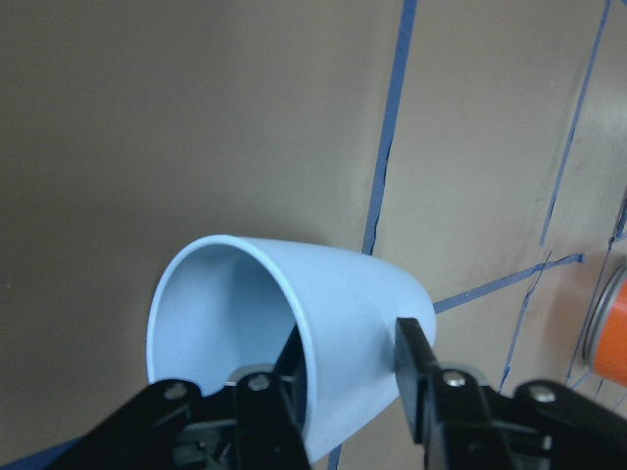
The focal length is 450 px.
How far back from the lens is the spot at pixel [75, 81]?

Roughly 15.3 centimetres

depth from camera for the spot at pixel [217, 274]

Roughly 19.0 centimetres

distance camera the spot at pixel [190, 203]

Roughly 18.9 centimetres

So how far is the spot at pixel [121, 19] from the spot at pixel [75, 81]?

Roughly 2.7 centimetres

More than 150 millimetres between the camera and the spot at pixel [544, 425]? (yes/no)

No

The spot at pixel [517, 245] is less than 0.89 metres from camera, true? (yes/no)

Yes

